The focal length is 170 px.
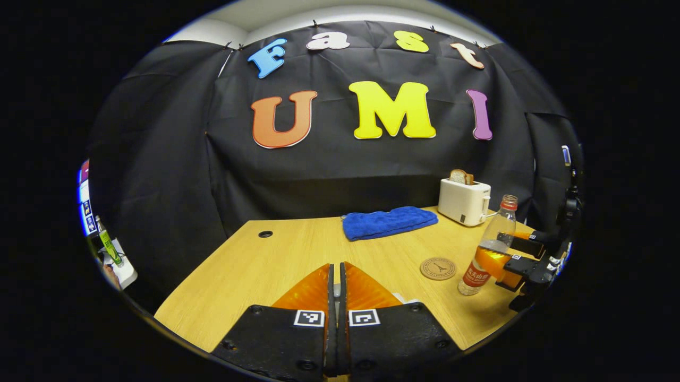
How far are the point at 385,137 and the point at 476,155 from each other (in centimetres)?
47.8

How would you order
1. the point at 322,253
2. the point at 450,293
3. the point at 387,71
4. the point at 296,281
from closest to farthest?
1. the point at 450,293
2. the point at 296,281
3. the point at 322,253
4. the point at 387,71

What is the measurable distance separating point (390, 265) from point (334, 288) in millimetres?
312

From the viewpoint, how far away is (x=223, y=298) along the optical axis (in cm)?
22.7

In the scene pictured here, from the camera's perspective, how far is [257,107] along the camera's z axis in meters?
0.613

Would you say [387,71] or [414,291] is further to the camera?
[387,71]

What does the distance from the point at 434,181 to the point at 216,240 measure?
1.063 meters

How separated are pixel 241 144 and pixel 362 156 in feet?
1.743

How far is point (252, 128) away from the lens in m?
0.629

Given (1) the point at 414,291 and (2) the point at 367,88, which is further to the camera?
(2) the point at 367,88

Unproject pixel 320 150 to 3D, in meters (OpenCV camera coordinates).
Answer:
(-0.068, -0.200, 0.632)

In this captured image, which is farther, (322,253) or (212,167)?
(212,167)

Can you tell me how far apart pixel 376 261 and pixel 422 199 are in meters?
0.420

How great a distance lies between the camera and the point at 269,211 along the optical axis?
27.72 inches

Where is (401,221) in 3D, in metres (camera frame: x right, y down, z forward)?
(0.217, 0.096, 0.538)

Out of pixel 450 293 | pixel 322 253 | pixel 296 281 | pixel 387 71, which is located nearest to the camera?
pixel 450 293

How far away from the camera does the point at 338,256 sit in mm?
419

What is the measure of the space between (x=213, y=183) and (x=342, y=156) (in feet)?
2.067

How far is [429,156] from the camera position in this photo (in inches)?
24.08

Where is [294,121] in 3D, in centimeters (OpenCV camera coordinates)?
(-17.6, -34.9, 62.0)

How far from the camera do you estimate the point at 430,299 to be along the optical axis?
0.225 metres

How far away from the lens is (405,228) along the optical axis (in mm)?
520

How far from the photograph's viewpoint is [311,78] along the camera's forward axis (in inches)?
23.08
